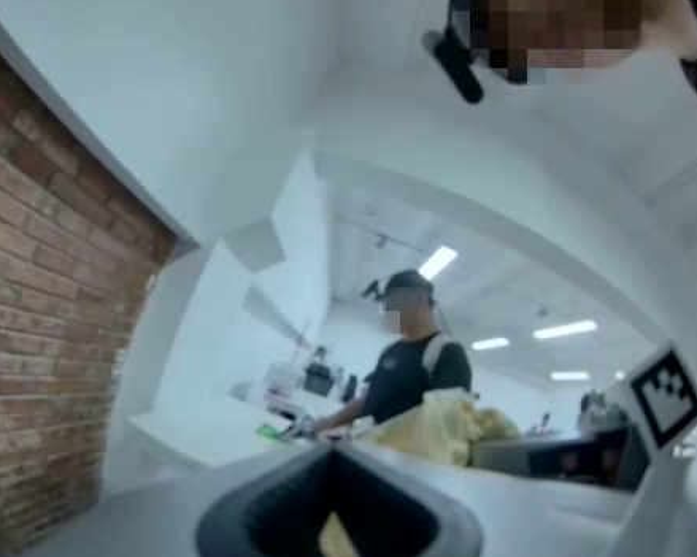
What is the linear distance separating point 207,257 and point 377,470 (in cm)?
93.7

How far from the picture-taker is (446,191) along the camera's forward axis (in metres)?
1.17

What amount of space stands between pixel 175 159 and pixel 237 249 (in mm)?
457

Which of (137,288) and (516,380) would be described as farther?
(516,380)

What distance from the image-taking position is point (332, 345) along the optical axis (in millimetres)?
4730

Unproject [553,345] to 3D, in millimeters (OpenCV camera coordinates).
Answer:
(4572, 1269, 4294)

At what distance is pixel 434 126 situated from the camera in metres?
1.34

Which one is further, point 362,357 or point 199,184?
point 362,357

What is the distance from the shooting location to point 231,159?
2.799 feet

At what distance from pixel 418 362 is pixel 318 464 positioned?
2.500 feet

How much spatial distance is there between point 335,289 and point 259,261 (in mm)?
4228

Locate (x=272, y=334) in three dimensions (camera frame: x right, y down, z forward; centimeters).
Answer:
(-82.8, 59.0, 245.3)

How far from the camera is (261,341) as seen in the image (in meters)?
2.18

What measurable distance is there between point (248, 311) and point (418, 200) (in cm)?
139.9

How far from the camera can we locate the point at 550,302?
130.62 inches

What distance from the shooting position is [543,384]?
14.473ft

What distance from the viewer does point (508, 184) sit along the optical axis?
4.084 ft

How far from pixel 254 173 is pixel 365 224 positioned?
2.53m

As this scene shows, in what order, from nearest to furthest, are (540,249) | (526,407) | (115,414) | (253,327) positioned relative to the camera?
(115,414)
(540,249)
(253,327)
(526,407)

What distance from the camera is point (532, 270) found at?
2.92 m

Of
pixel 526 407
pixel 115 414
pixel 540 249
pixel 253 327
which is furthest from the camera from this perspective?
pixel 526 407

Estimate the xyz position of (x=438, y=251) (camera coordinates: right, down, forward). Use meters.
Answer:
(1.099, -0.348, 2.878)

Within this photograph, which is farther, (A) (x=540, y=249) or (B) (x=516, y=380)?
(B) (x=516, y=380)
